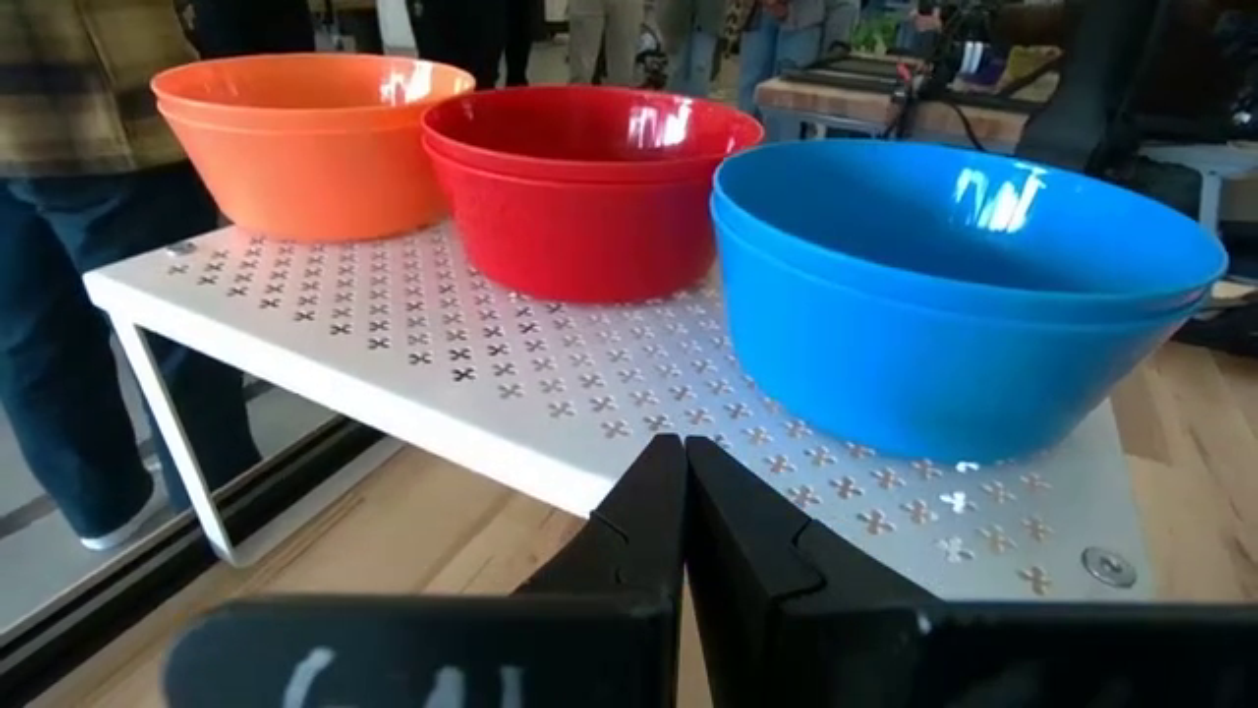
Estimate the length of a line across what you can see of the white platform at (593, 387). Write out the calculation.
Actual span ≈ 33.0 cm
Edge pixels: (92, 274), (1135, 510)
Span in pixels = sqrt((1135 - 92)^2 + (510 - 274)^2) = 1069 px
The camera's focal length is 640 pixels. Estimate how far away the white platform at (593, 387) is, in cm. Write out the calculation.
Distance = focal length * actual span / span in pixels = 640 * 33.0 / 1069 = 19.8 cm
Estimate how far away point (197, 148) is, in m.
0.236
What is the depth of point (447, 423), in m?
0.168
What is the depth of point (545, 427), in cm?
16.6
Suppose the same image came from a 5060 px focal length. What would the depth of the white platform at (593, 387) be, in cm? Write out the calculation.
Distance = focal length * actual span / span in pixels = 5060 * 33.0 / 1069 = 156.2 cm
